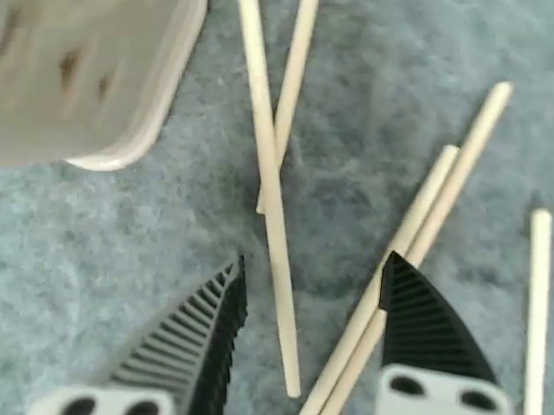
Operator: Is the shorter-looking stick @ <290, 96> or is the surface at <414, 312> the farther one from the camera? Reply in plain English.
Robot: Of the shorter-looking stick @ <290, 96> and the surface at <414, 312>, the more distant from the viewpoint is the shorter-looking stick @ <290, 96>.
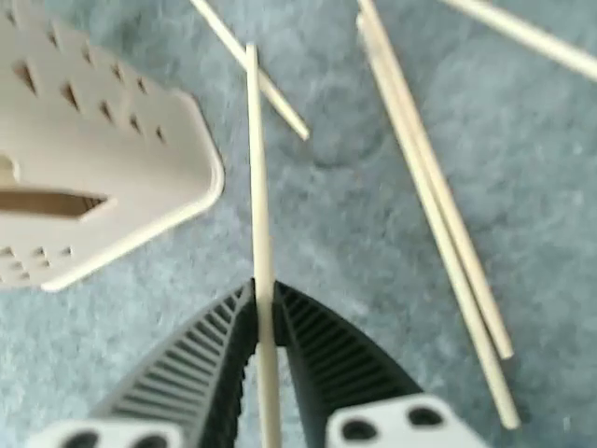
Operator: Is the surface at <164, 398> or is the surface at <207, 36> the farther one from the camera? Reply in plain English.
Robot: Of the surface at <164, 398> and the surface at <207, 36>, the more distant from the viewpoint is the surface at <207, 36>.
